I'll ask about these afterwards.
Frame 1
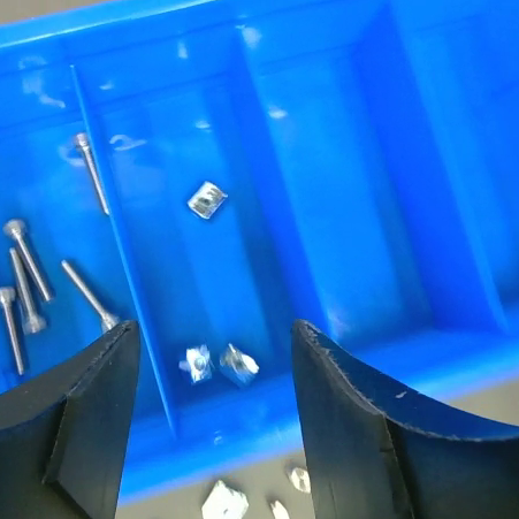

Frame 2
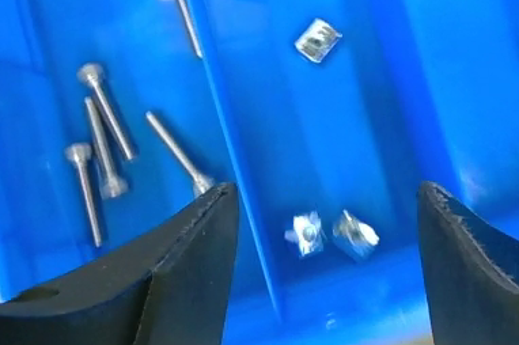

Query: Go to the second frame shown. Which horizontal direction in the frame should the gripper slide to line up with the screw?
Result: Left
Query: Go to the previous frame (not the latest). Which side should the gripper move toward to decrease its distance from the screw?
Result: Left
